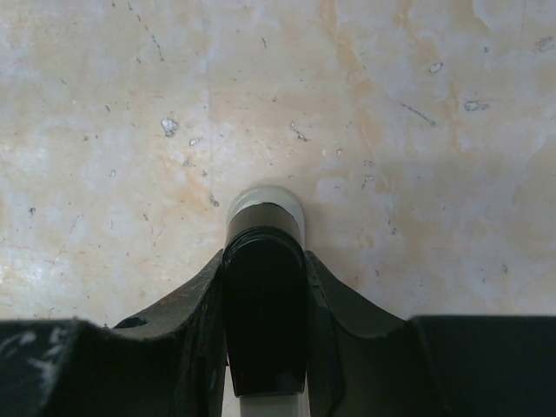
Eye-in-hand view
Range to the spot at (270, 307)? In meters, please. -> 0.11 m
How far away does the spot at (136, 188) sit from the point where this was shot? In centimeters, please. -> 18 cm
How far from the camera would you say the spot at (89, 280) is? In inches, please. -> 7 in
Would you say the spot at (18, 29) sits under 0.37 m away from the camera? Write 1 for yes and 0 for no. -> 1
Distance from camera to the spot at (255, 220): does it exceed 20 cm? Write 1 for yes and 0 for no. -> 0
